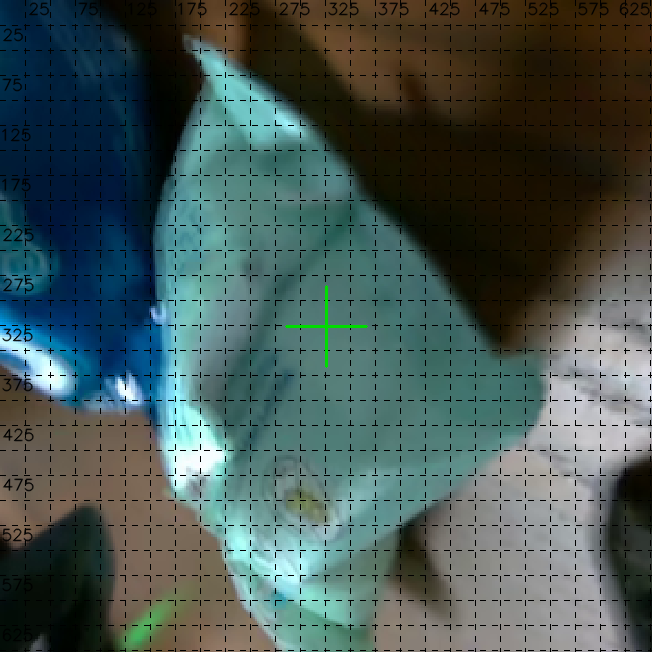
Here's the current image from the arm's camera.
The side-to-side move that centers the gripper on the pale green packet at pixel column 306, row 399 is 0.4 cm left.
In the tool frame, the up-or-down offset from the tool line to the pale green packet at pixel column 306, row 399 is 2.7 cm up.
